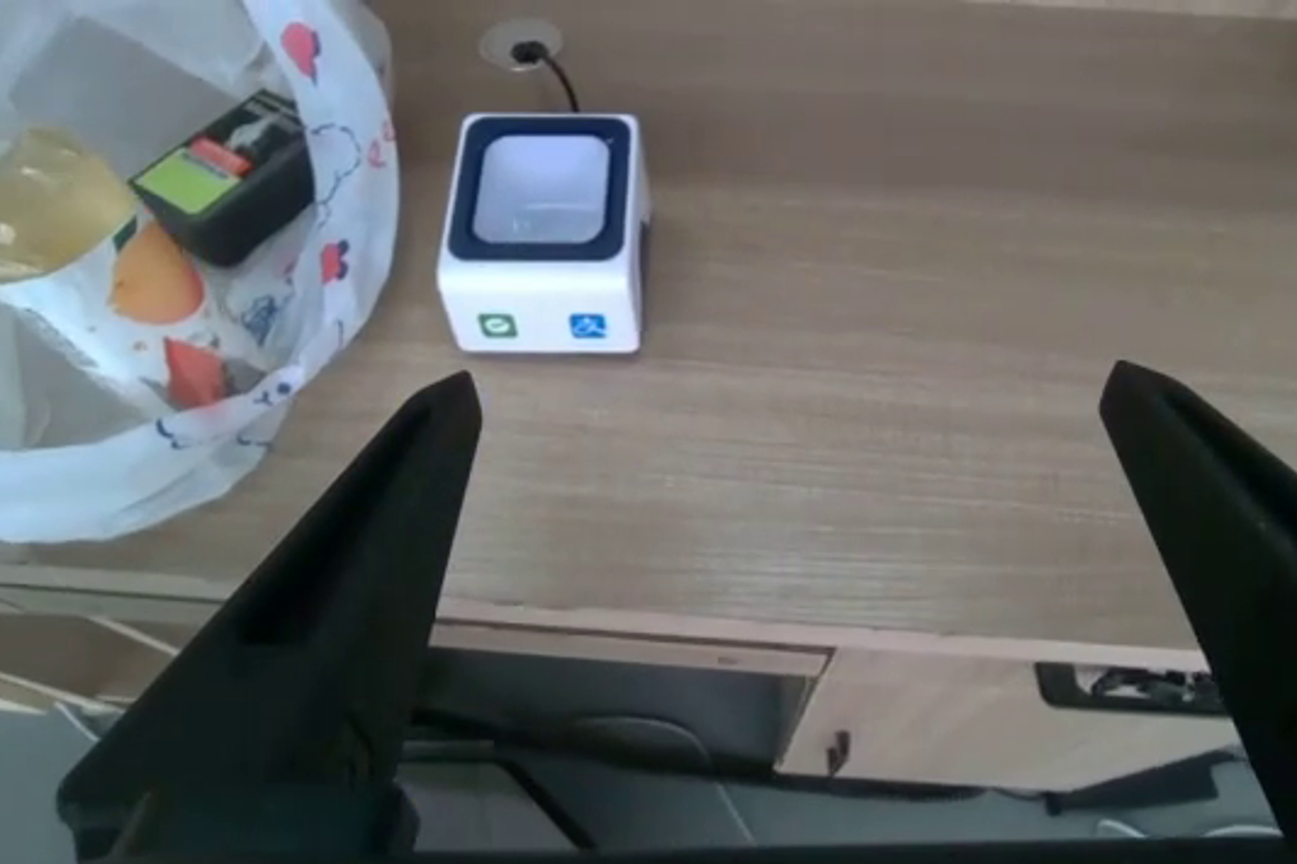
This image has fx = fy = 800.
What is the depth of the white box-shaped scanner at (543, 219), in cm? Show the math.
Actual size ~ 12.4 cm
Edge pixels: (543, 115), (543, 351)
Apparent size = 351 - 115 = 236 px
Depth = focal length * actual size / apparent size = 800 * 12.4 / 236 = 42.0 cm
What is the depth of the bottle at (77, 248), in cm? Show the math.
Actual size ~ 5.9 cm
Edge pixels: (23, 312), (127, 191)
Apparent size = sqrt((127 - 23)**2 + (312 - 191)**2) = 160 px
Depth = focal length * actual size / apparent size = 800 * 5.9 / 160 = 29.5 cm
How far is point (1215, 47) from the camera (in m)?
0.58
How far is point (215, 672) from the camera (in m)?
0.07
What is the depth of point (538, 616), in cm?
36.5
